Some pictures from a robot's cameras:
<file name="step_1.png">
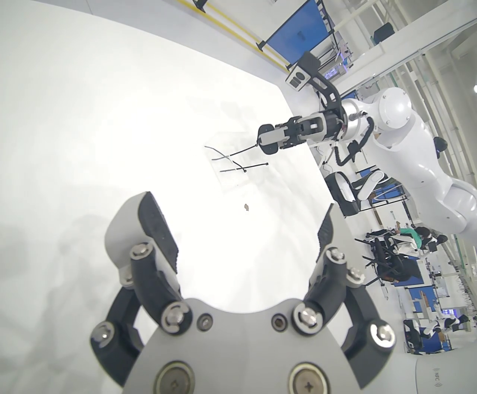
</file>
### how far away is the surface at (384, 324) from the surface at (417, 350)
662.3 cm.

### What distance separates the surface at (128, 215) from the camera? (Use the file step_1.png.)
9.0 cm.

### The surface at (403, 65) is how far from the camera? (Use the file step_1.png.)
402.9 cm.

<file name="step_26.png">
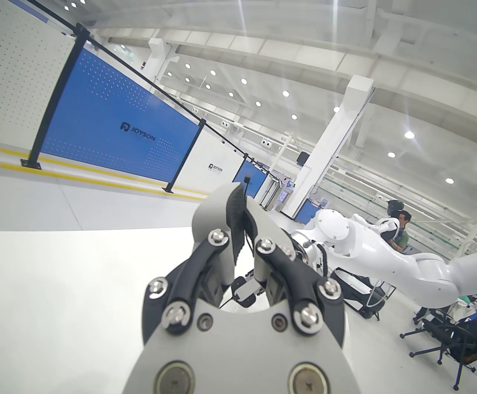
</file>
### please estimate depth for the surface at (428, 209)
424.8 cm.

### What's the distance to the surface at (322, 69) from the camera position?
348.1 cm.

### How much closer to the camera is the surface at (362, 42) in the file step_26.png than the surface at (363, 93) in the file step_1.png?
189.5 cm.

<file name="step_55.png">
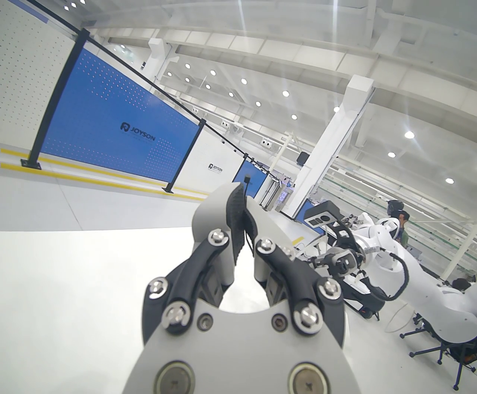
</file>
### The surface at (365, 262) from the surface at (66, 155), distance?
231.1 cm.

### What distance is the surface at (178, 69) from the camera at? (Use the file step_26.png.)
581.4 cm.

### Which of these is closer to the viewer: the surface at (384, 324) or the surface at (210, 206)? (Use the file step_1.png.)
The surface at (384, 324).

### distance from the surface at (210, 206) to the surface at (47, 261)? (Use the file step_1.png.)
18.1 cm.

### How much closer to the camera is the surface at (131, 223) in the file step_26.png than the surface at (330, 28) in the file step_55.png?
179.7 cm.

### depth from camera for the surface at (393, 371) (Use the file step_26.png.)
150.5 cm.

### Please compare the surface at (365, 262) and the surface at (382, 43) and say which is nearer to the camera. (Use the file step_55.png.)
The surface at (365, 262).

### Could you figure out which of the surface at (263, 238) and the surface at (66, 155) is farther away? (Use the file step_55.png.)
The surface at (66, 155).

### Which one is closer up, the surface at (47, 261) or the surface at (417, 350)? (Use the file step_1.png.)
The surface at (47, 261).

